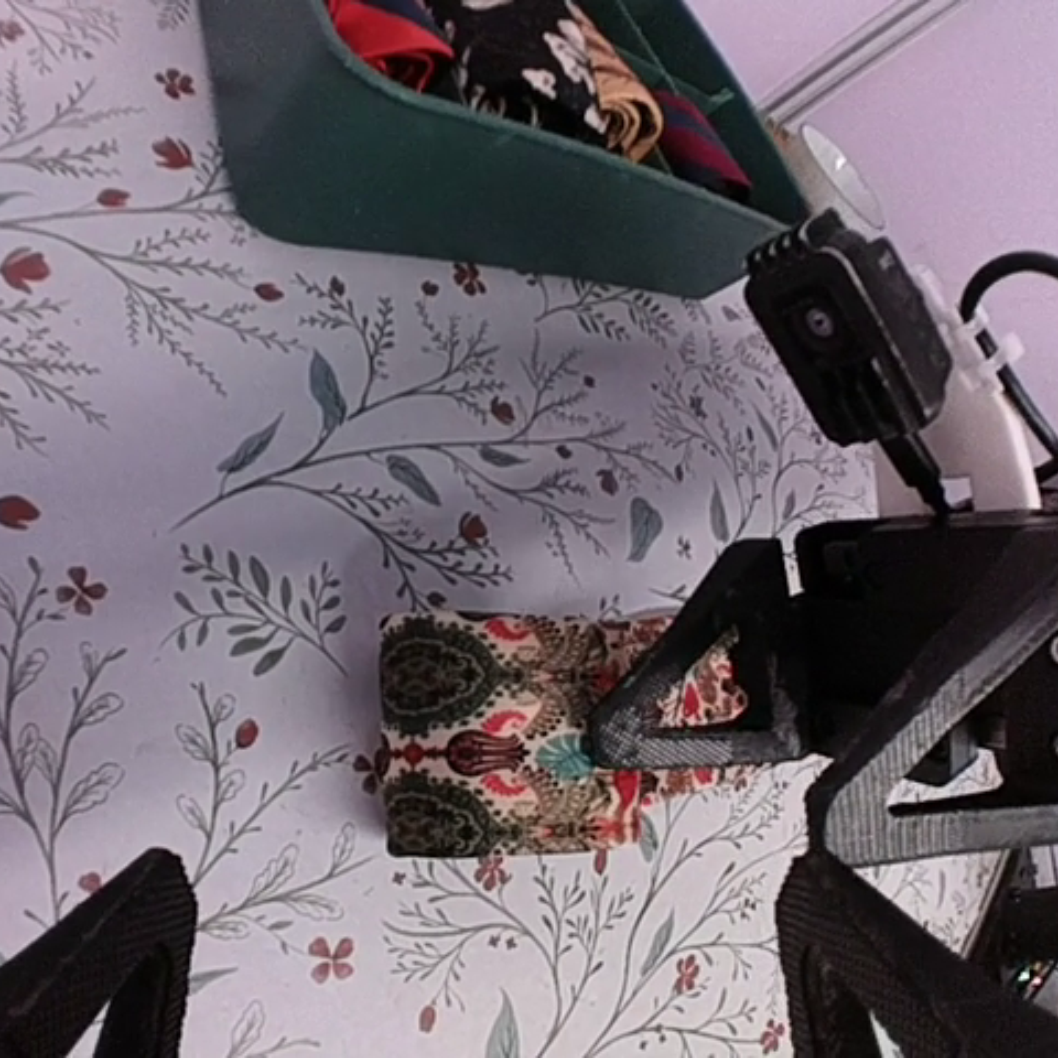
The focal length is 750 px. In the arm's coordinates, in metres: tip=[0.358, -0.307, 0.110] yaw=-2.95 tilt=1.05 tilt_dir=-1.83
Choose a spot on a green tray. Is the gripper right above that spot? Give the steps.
Green tray: pixel (347, 159)
Going straight down, the gripper lands at: (238, 868)
Offset right in the image ~ -0.015 m (as if seen from straight overhead; perspective puts the point's pixel right of the landing spot)
Offset up in the image ~ 0.189 m
Image right, in the arm's axes = (cos(yaw), sin(yaw)) = (cos(-2.95), sin(-2.95)) = (-0.982, -0.190)
Image up, in the arm's axes = (-sin(yaw), cos(yaw)) = (0.190, -0.982)
Move = offset right * image right + offset up * image up = -0.015 * (-0.982, -0.190) + 0.189 * (0.190, -0.982) = (0.051, -0.183) m
Goal = tip + move = (0.358, -0.307) + (0.051, -0.183) = (0.409, -0.490) m
Distance to move = sqrt(0.051**2 + (-0.183)**2) = 0.190 m
Lined up (within 0.02 m)? 0.190 >= 0.02, so no
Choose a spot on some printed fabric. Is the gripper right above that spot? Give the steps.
Printed fabric: pixel (488, 772)
Going straight down, the gripper lands at: (238, 868)
Offset right in the image ~ 0.044 m
Offset up in the image ~ 0.026 m
Image right, in the arm's axes = (cos(yaw), sin(yaw)) = (cos(-2.95), sin(-2.95)) = (-0.982, -0.190)
Image up, in the arm's axes = (-sin(yaw), cos(yaw)) = (0.190, -0.982)
Move = offset right * image right + offset up * image up = 0.044 * (-0.982, -0.190) + 0.026 * (0.190, -0.982) = (-0.038, -0.034) m
Goal = tip + move = (0.358, -0.307) + (-0.038, -0.034) = (0.320, -0.341) m
Distance to move = sqrt((-0.038)**2 + (-0.034)**2) = 0.051 m
Lined up (within 0.02 m)? 0.051 >= 0.02, so no
